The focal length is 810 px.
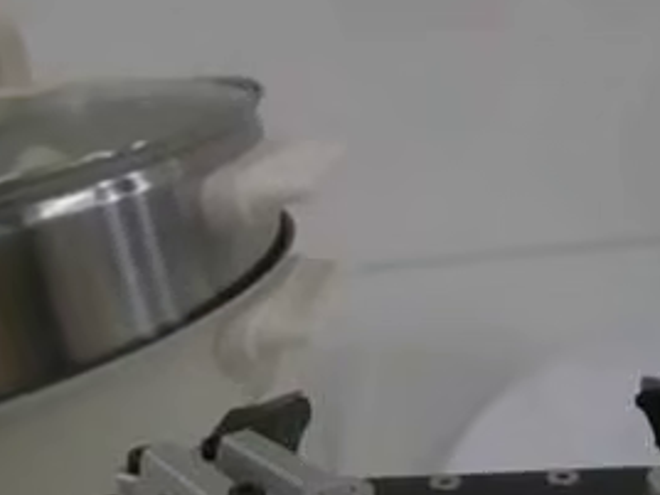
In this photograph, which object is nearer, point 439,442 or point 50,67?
point 439,442

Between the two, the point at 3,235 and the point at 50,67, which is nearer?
the point at 3,235

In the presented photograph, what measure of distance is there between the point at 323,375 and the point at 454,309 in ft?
0.433

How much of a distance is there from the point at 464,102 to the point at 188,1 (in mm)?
259

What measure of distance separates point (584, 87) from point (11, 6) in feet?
1.702

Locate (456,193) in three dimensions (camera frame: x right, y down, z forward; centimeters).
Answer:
(11.9, -5.0, 74.1)

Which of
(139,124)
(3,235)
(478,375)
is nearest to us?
(3,235)

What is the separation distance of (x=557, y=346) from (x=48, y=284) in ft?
1.209

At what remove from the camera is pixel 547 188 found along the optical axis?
718mm

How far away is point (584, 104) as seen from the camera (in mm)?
681

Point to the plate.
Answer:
[624, 397]

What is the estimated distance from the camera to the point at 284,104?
744mm

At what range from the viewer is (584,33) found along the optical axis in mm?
659

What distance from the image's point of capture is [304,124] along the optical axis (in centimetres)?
74.8

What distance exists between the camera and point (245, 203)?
1.080 feet

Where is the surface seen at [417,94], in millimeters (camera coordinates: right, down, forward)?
(79, -136, 714)

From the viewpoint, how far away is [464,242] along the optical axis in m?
0.758

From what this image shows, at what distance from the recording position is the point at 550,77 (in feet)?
2.231
